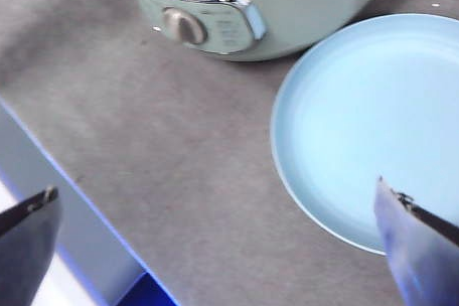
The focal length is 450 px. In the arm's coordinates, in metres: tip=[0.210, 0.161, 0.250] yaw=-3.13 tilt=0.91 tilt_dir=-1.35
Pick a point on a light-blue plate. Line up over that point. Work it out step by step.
Light-blue plate: pixel (419, 101)
Going straight down, the gripper lands at: (299, 302)
Error right in the image ≈ 0.108 m
Error up in the image ≈ 0.148 m
Image right, in the arm's axes = (cos(yaw), sin(yaw)) = (cos(-3.13), sin(-3.13)) = (-1.000, -0.012)
Image up, in the arm's axes = (-sin(yaw), cos(yaw)) = (0.012, -1.000)
Move = error right × image right + error up × image up = 0.108 × (-1.000, -0.012) + 0.148 × (0.012, -1.000) = (-0.106, -0.149) m
New position = tip + move = (0.210, 0.161) + (-0.106, -0.149) = (0.104, 0.012) m
Distance to move = √((-0.106)² + (-0.149)²) = 0.183 m
Lined up before moving (within 0.02 m)? 0.183 ≥ 0.02, so no
